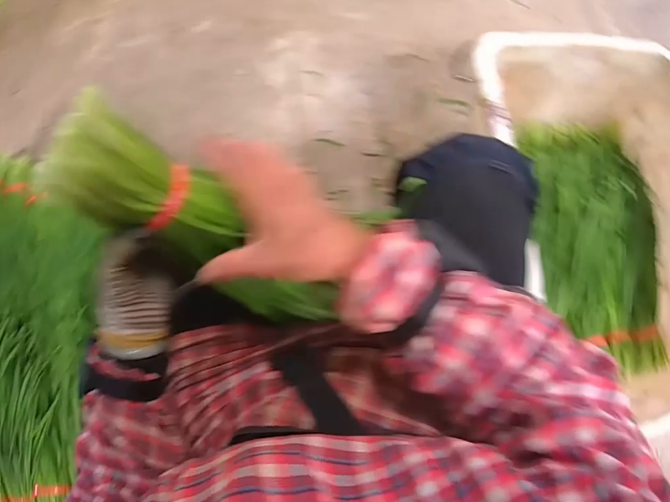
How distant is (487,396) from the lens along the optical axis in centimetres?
27.4

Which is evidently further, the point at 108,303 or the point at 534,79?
the point at 534,79

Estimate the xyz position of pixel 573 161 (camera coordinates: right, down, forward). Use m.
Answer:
(0.489, -0.179, 0.723)

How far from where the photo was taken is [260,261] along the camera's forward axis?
30.0 centimetres

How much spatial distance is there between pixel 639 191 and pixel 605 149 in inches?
4.67

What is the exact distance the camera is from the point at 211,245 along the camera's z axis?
0.33 meters

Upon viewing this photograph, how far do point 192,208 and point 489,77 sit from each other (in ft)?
1.56

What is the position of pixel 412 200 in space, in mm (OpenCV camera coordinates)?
(92, -60, 482)

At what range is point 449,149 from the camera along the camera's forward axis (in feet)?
1.51

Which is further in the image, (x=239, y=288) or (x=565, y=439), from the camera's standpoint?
(x=239, y=288)

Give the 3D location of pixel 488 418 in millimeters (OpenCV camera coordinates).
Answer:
(111, 126, 269)

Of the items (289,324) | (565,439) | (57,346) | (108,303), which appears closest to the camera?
(565,439)

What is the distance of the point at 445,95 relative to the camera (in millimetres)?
904

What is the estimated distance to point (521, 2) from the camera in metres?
0.91

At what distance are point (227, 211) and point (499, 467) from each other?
0.27m

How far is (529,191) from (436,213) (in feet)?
0.39

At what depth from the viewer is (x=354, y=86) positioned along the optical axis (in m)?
0.96

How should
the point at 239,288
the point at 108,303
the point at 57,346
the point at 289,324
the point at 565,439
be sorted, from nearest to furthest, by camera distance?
the point at 565,439 → the point at 108,303 → the point at 239,288 → the point at 289,324 → the point at 57,346

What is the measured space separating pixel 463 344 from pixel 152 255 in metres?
0.28

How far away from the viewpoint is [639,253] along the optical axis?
669mm

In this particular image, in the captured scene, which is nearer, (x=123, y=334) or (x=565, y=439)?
(x=565, y=439)

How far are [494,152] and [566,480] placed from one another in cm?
37.3

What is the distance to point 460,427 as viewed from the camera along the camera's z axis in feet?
0.97
